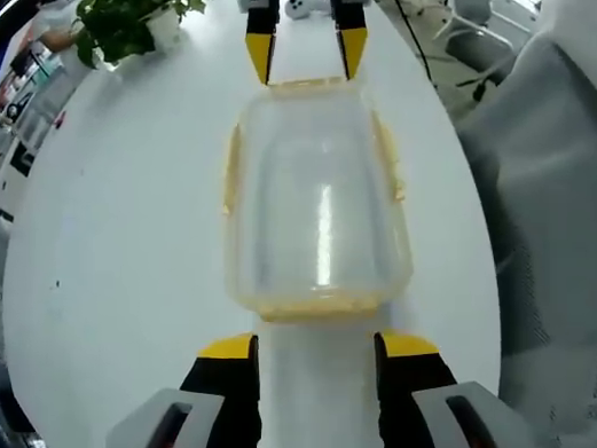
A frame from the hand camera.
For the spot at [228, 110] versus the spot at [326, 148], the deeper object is the spot at [228, 110].
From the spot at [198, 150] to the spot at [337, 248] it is twenty centimetres.
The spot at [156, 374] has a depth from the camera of eighteen centimetres.
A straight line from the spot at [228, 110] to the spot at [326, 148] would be fifteen centimetres long.
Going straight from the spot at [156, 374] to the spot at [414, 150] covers thirty-six centimetres.
